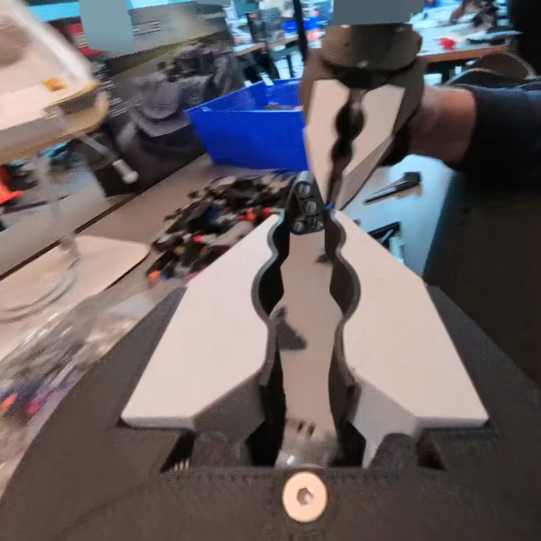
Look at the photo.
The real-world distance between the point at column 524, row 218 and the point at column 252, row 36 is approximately three hundred thirty-three centimetres.
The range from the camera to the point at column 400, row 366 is seven centimetres.
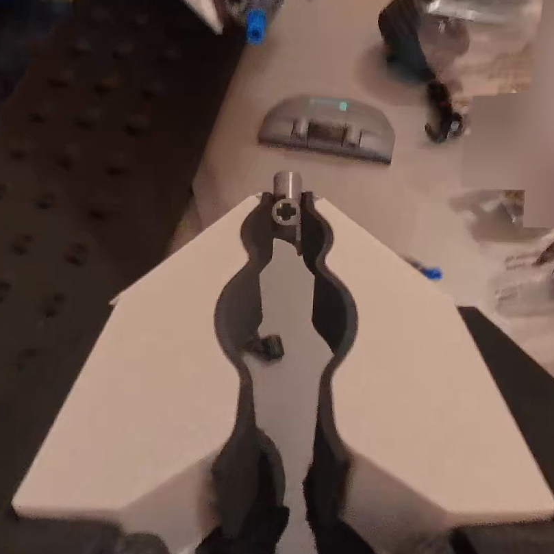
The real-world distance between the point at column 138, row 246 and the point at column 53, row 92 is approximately ten centimetres.
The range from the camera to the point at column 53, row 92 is twenty-six centimetres.
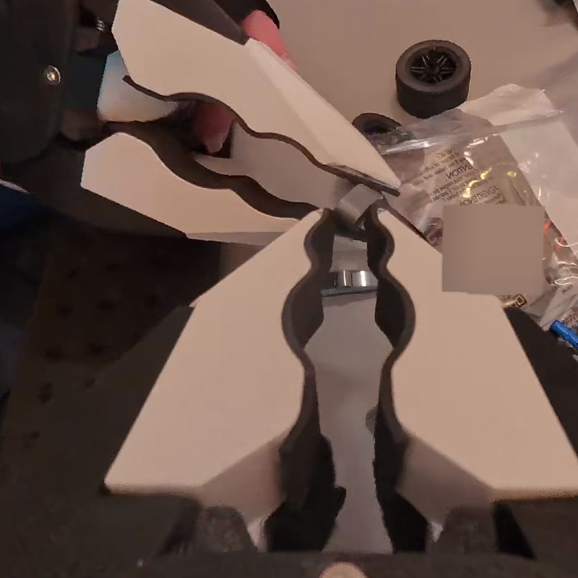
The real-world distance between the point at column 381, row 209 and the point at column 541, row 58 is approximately twenty-three centimetres.
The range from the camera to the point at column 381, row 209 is thirteen centimetres.
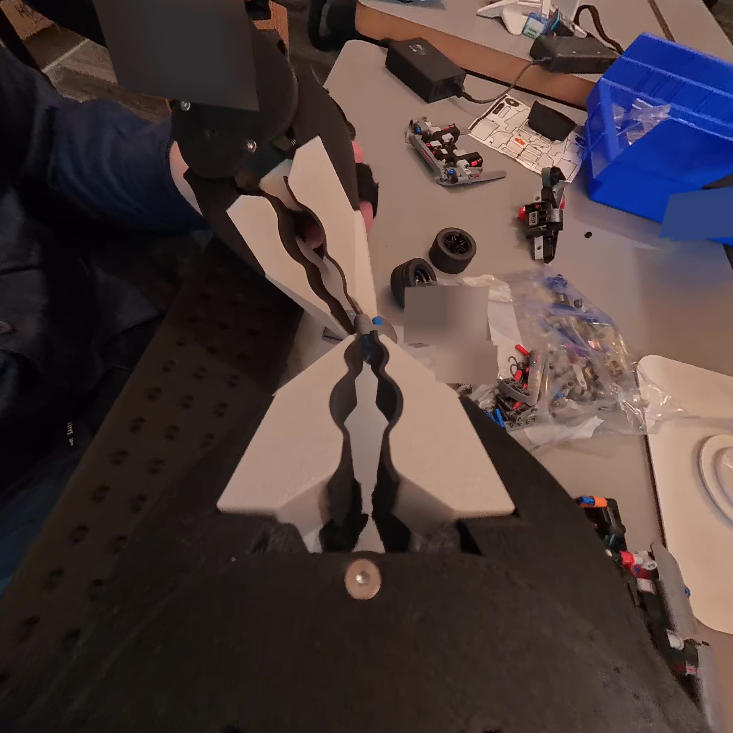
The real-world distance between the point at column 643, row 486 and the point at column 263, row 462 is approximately thirty-three centimetres.
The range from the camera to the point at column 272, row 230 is seventeen centimetres.
